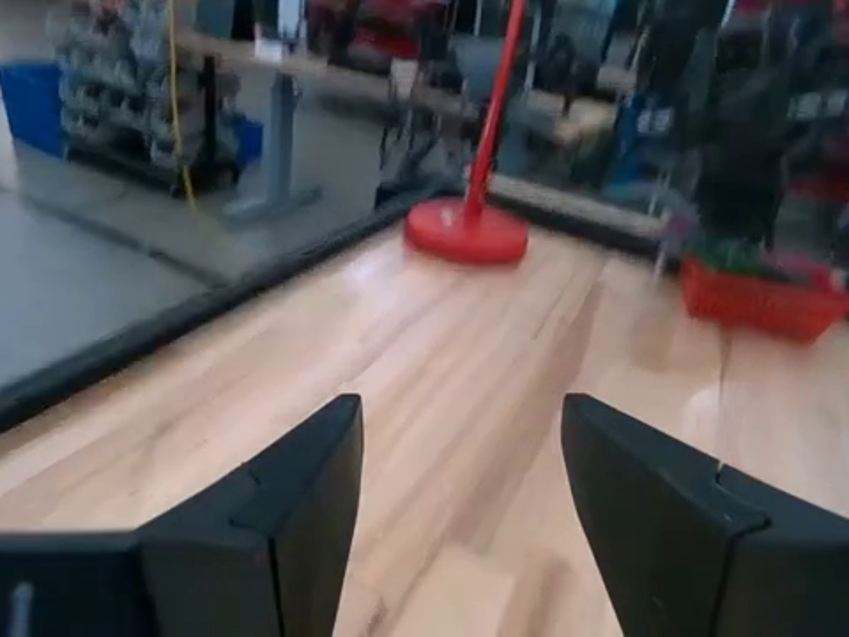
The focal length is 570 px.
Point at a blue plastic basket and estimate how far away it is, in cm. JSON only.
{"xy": [27, 78], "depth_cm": 313.3}
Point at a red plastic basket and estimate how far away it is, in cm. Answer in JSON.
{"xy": [789, 310], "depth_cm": 56.6}
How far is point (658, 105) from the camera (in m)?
0.554
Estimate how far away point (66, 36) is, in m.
2.863
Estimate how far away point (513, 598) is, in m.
0.287
